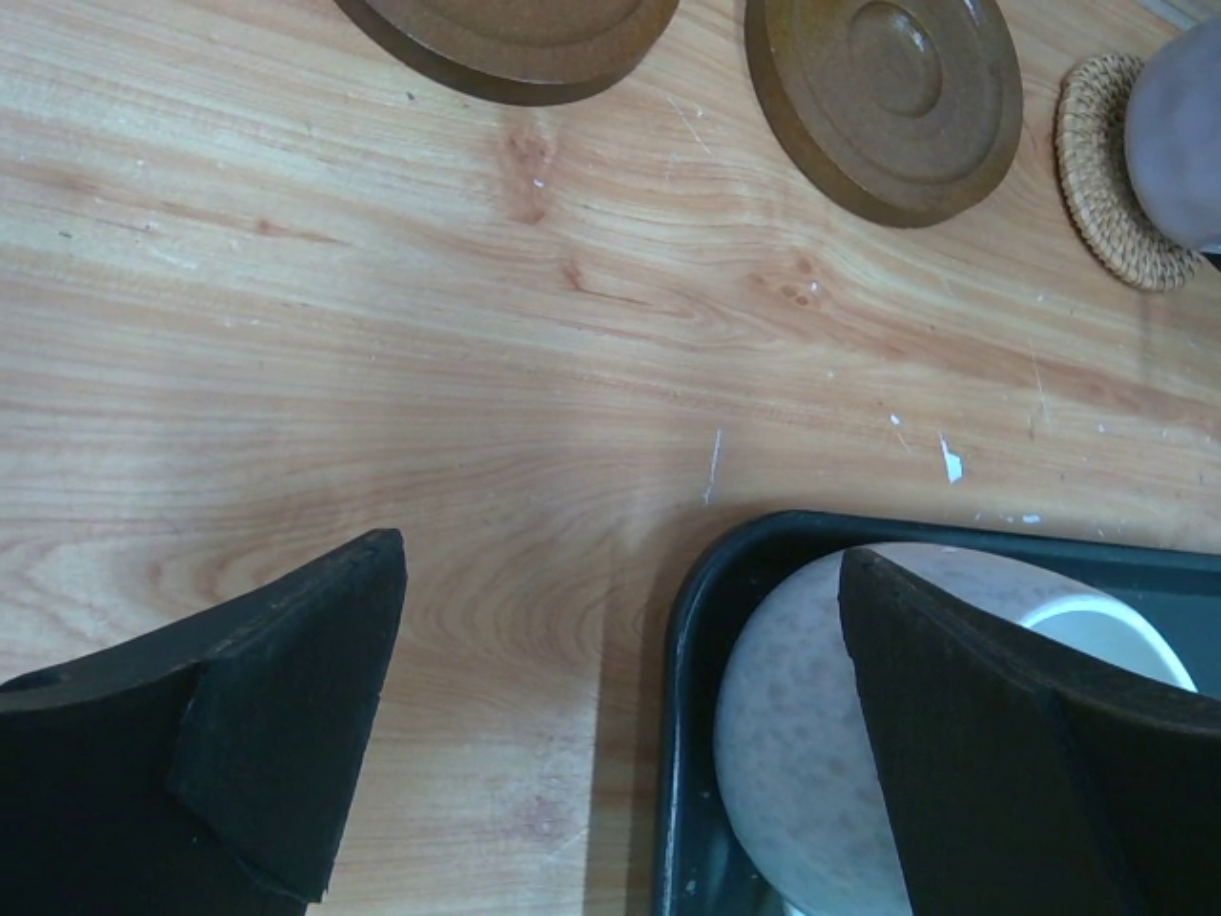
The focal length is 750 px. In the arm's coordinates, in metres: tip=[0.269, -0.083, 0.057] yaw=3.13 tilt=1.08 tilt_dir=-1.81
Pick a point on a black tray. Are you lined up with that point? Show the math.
Black tray: at (706, 873)
Spot straight below the gripper: (547, 561)
Gap right in the image ≈ 0.044 m
Gap up in the image ≈ -0.077 m
Image right, in the arm's axes = (cos(yaw), sin(yaw)) = (cos(3.13), sin(3.13)) = (-1.000, 0.012)
Image up, in the arm's axes = (-sin(yaw), cos(yaw)) = (-0.012, -1.000)
Move = gap right × image right + gap up × image up = 0.044 × (-1.000, 0.012) + (-0.077) × (-0.012, -1.000) = (-0.043, 0.078) m
Target = tip + move = (0.269, -0.083) + (-0.043, 0.078) = (0.226, -0.005) m
Length of the move = √((-0.043)² + 0.078²) = 0.089 m
Lined up (within 0.02 m)? 0.089 ≥ 0.02, so no
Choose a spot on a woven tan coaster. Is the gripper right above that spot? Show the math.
Woven tan coaster: at (1117, 229)
Spot straight below the gripper: (547, 561)
Gap right in the image ≈ 0.223 m
Gap up in the image ≈ 0.137 m
Image right, in the arm's axes = (cos(yaw), sin(yaw)) = (cos(3.13), sin(3.13)) = (-1.000, 0.012)
Image up, in the arm's axes = (-sin(yaw), cos(yaw)) = (-0.012, -1.000)
Move = gap right × image right + gap up × image up = 0.223 × (-1.000, 0.012) + 0.137 × (-0.012, -1.000) = (-0.225, -0.134) m
Target = tip + move = (0.269, -0.083) + (-0.225, -0.134) = (0.044, -0.217) m
Length of the move = √((-0.225)² + (-0.134)²) = 0.262 m
Lined up (within 0.02 m)? 0.262 ≥ 0.02, so no
